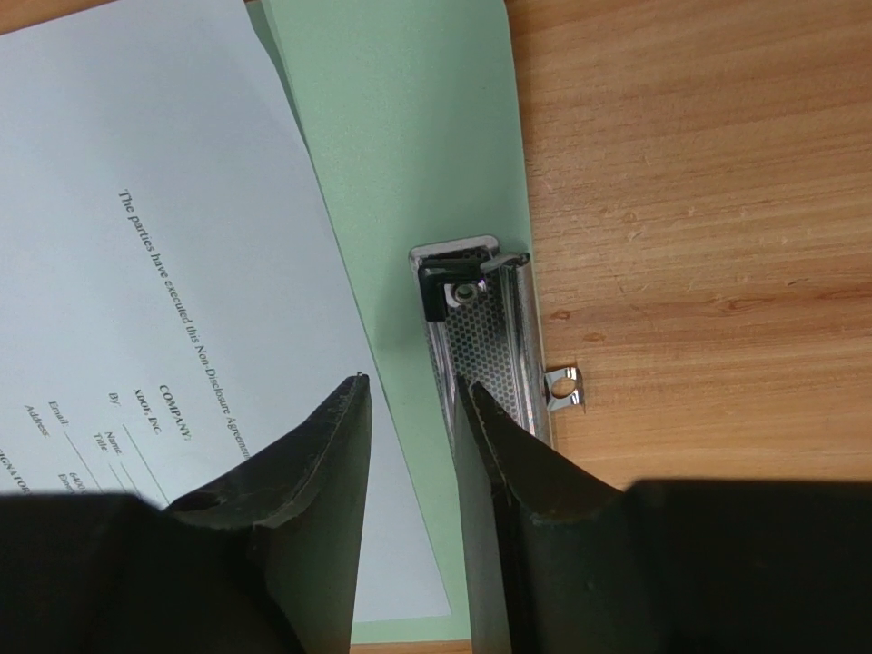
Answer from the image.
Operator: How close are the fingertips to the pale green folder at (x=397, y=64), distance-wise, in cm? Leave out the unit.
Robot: 7.7
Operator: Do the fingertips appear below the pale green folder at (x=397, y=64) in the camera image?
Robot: yes
